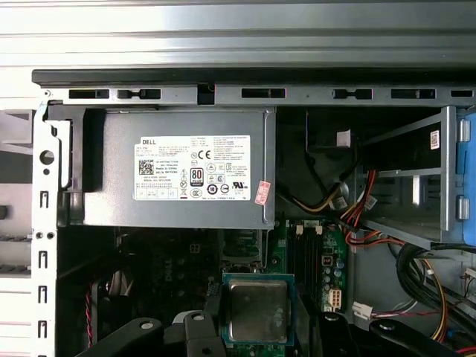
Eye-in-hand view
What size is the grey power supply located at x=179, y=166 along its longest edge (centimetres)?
11.5
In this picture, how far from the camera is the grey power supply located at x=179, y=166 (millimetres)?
195
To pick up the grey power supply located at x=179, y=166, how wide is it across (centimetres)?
7.7
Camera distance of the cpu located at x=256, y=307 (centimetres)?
15.2
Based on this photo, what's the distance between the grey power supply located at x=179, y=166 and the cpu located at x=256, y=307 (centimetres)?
9.9
